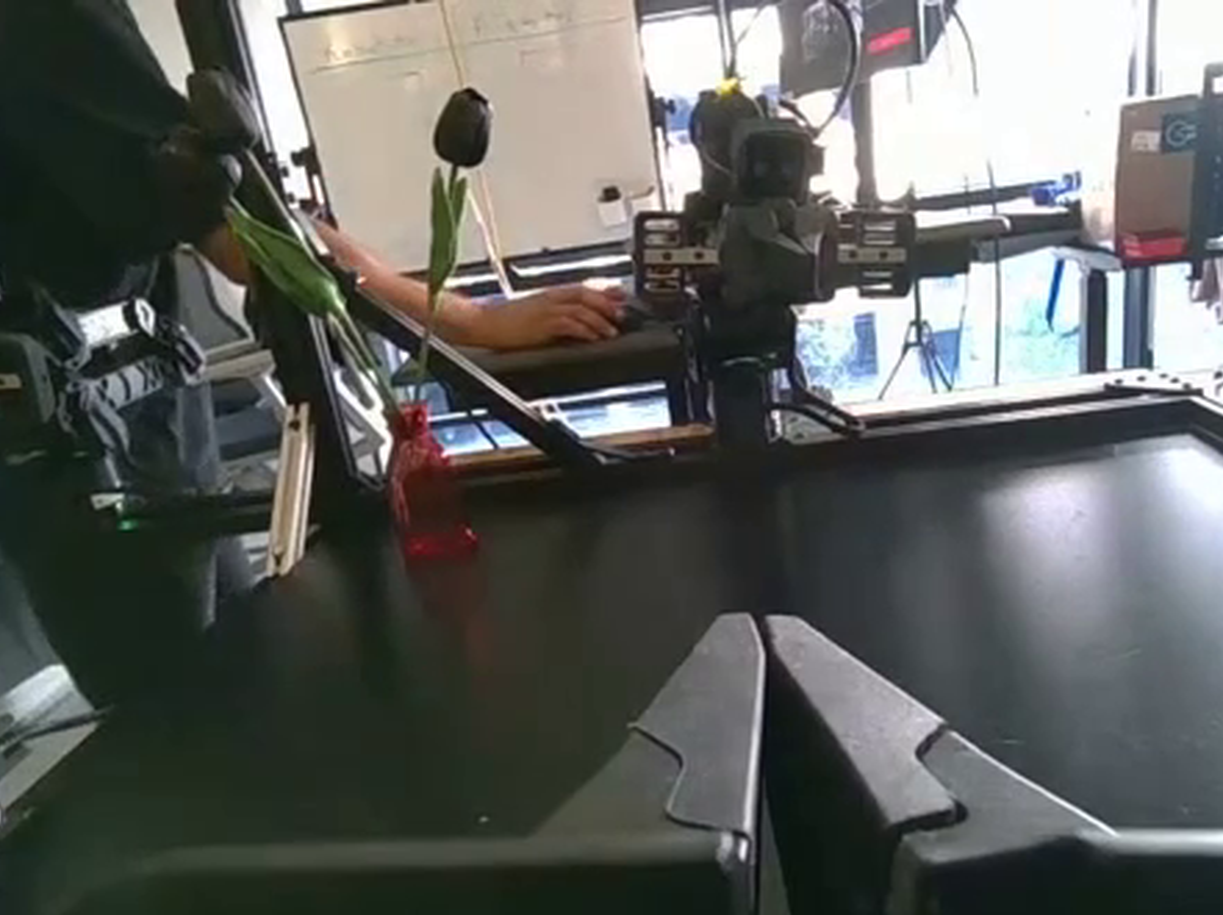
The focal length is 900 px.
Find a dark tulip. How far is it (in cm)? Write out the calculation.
Location: (461, 126)
Edge pixels: (458, 168), (467, 88)
Apparent span = sqrt((467 - 458)**2 + (168 - 88)**2) = 81 px
True span ~ 4.8 cm
Distance = focal length * true span / apparent span = 900 * 4.8 / 81 = 53.3 cm
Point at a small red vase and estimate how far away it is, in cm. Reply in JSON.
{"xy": [425, 514], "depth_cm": 68.0}
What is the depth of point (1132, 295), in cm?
298.8
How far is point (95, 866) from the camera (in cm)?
38.0
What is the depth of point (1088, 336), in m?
2.630
